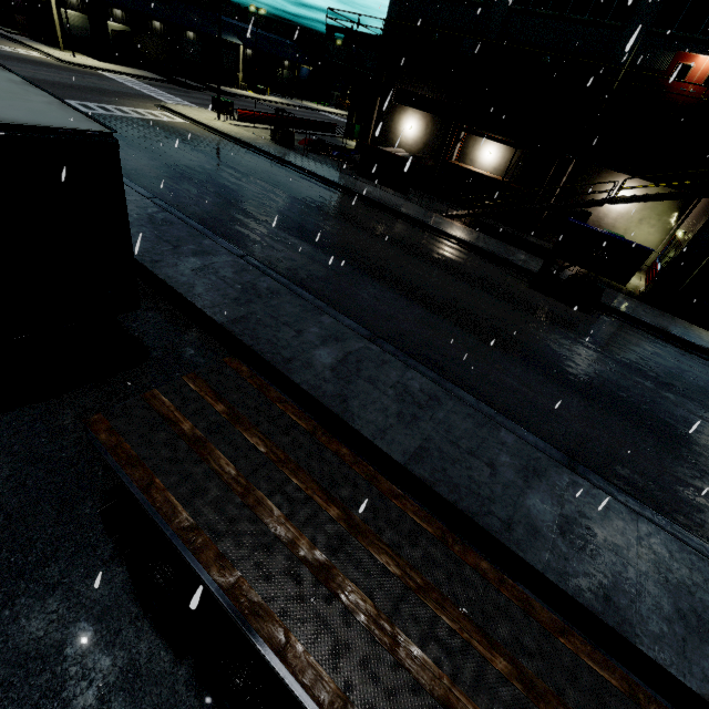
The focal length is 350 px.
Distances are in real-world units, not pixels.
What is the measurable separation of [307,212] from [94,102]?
66.3 feet

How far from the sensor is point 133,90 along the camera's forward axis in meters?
31.9

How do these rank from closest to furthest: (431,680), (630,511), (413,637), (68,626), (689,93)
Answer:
1. (431,680)
2. (413,637)
3. (68,626)
4. (630,511)
5. (689,93)

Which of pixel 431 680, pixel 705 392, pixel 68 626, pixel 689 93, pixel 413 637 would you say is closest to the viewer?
pixel 431 680

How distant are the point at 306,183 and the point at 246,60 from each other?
218 ft

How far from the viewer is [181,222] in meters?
11.7

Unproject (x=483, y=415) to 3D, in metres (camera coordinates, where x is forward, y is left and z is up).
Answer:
(7.62, -2.77, -1.32)

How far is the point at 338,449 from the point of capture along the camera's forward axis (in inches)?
181

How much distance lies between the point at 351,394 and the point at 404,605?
4.13 meters

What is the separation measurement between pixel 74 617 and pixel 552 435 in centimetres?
872

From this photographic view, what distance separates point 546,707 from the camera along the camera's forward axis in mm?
3010

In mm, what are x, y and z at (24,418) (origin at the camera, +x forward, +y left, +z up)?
(5637, 5240, -1013)

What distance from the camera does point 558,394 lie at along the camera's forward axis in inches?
372

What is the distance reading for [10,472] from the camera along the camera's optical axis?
4.97 meters

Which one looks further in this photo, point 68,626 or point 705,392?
point 705,392

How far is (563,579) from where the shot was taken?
5160 mm

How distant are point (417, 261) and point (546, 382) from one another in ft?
24.0

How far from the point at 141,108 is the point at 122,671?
34.1 metres

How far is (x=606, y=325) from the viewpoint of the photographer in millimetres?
14242

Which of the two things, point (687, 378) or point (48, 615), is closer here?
point (48, 615)

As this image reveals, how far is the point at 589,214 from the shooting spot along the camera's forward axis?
2353 cm

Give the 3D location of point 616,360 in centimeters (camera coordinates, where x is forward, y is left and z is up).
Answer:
(1191, -880, -20)

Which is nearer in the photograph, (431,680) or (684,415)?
(431,680)
